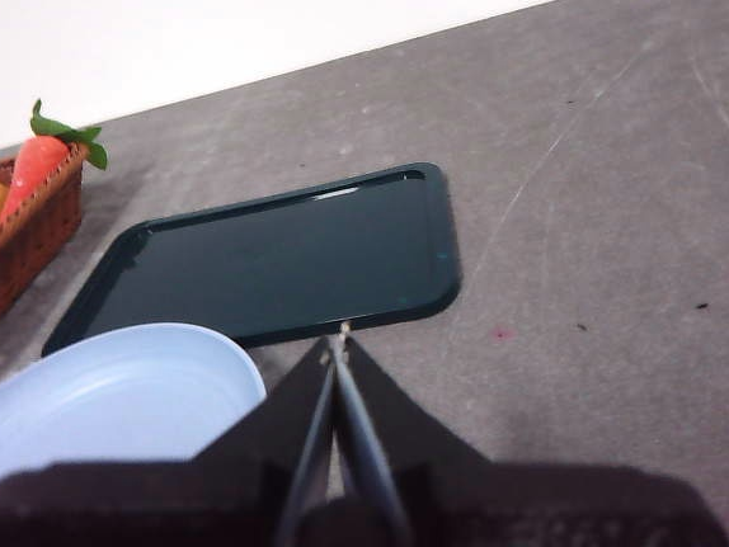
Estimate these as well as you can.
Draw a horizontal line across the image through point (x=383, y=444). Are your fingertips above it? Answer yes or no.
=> Yes.
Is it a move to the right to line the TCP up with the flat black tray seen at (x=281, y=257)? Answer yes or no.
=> no
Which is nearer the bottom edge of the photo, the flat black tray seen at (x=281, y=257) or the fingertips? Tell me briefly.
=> The fingertips are nearer the bottom of the photo than the flat black tray seen at (x=281, y=257).
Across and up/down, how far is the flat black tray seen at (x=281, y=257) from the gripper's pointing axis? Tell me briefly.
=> It's 3.6 centimeters to the left and 7.8 centimeters down.
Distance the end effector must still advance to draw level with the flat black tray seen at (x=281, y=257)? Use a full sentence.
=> In the gripper's forward direction, the gap from the tips to the flat black tray seen at (x=281, y=257) measures 24.3 centimeters.
